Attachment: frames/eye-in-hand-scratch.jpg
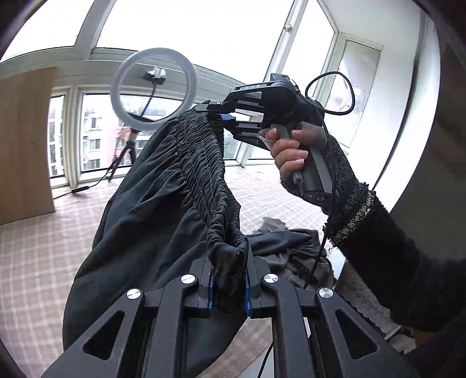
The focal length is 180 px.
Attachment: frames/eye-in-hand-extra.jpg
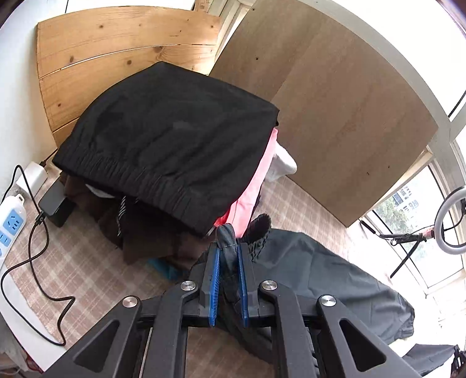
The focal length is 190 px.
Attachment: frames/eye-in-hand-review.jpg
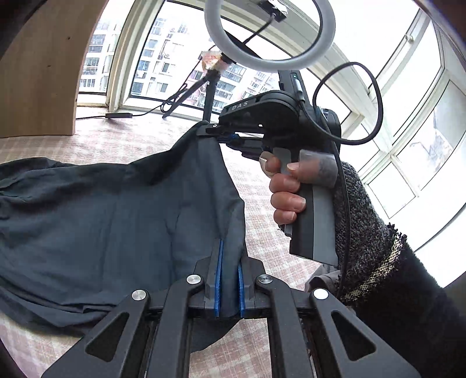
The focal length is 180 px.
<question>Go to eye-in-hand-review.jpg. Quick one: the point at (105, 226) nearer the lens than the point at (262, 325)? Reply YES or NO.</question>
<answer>YES</answer>
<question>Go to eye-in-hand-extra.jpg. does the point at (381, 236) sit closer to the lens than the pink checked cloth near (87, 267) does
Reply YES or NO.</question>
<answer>NO</answer>
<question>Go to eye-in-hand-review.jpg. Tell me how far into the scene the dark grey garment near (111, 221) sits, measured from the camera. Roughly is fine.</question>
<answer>Around 15 cm.</answer>
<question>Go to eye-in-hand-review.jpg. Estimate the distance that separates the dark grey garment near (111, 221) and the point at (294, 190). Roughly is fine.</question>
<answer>Roughly 18 cm.</answer>
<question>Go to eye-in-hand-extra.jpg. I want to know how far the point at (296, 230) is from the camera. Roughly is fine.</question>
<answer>It's about 38 cm away.</answer>
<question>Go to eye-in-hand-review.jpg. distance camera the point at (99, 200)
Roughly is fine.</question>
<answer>It's about 15 cm away.</answer>
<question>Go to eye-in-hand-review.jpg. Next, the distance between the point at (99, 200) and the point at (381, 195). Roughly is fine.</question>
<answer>156 cm or so.</answer>
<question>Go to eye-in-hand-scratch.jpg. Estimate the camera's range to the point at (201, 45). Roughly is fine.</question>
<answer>Depth: 52 cm.</answer>
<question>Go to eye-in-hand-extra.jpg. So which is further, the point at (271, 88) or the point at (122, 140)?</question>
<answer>The point at (271, 88) lies farther out.</answer>
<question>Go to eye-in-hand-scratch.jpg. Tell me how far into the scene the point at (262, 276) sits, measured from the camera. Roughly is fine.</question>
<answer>Roughly 8 cm.</answer>
